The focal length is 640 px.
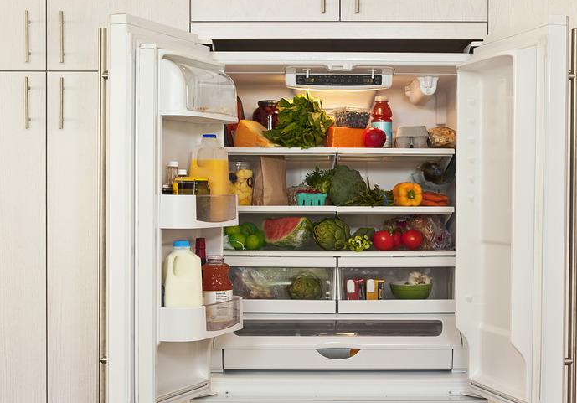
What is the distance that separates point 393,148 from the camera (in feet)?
7.24

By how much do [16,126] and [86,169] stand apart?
26 cm

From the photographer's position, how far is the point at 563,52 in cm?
167

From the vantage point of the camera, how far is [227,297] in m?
1.92

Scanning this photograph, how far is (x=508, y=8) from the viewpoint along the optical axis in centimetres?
201

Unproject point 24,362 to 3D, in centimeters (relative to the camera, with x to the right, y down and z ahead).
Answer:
(-84, 51, 204)

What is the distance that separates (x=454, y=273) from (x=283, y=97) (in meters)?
0.95

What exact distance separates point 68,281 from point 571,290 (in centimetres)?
151

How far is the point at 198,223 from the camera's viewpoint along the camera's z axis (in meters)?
1.79

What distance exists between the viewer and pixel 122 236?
1.71 meters

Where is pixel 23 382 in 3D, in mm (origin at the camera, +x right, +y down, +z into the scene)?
(-842, 575, 2039)

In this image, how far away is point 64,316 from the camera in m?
2.04

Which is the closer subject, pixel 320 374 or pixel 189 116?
pixel 189 116

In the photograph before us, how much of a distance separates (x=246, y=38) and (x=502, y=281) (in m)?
1.10

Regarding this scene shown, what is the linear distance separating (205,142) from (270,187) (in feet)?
1.41

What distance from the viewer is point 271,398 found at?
2.06 meters

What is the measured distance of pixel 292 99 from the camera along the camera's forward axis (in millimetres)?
2503

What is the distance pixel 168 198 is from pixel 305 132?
25.7 inches

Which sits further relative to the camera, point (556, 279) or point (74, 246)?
point (74, 246)

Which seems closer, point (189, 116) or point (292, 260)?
point (189, 116)

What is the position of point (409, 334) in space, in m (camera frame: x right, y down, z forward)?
(0.42, 0.46, 2.21)
